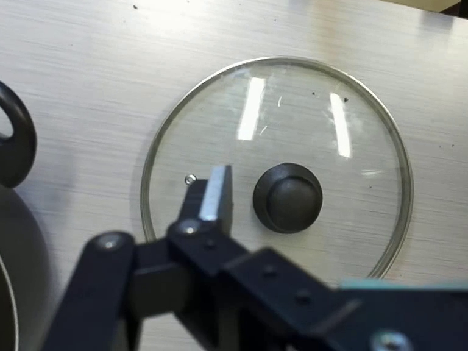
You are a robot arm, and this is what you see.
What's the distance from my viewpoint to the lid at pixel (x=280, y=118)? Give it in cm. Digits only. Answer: 41.4
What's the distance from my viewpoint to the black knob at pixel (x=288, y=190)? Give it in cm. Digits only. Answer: 36.6
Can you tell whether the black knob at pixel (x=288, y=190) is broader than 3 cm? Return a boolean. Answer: True
